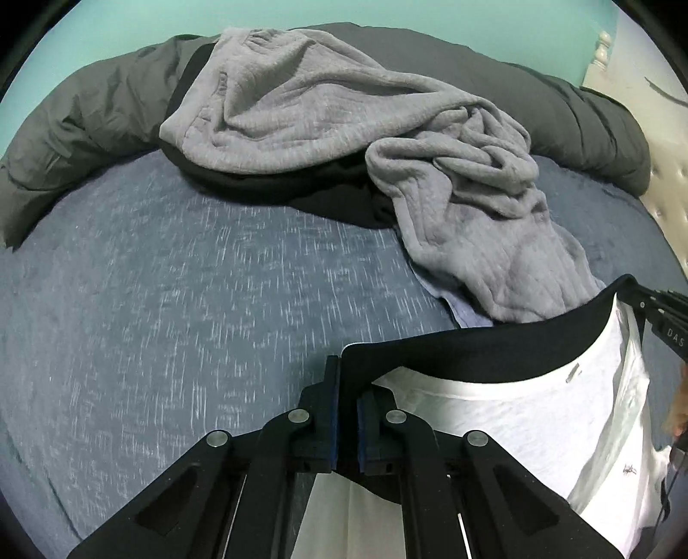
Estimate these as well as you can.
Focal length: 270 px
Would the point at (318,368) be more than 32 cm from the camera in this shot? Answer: no
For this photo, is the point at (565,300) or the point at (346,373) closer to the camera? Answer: the point at (346,373)
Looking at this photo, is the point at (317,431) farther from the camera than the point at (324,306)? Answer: no
